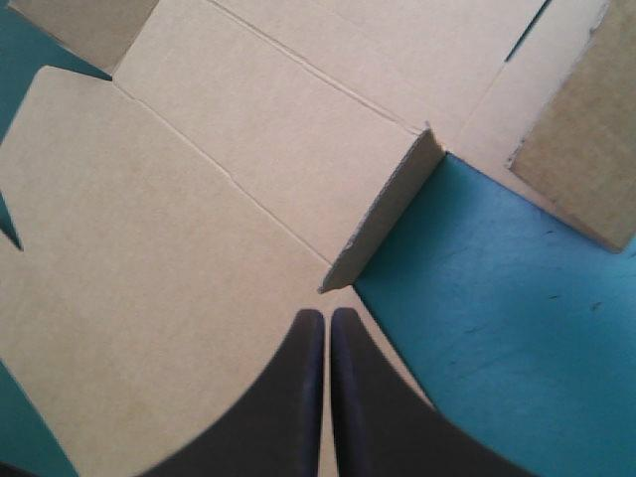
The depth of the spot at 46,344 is 44 centimeters.
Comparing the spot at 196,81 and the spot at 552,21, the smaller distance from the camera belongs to the spot at 552,21.
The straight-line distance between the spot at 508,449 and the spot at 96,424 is 31 centimeters.
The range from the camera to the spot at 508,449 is 26 centimeters.
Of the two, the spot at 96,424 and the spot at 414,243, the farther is the spot at 96,424.
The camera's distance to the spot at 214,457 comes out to 6 centimeters.
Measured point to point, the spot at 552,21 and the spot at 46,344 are 46 centimeters apart.
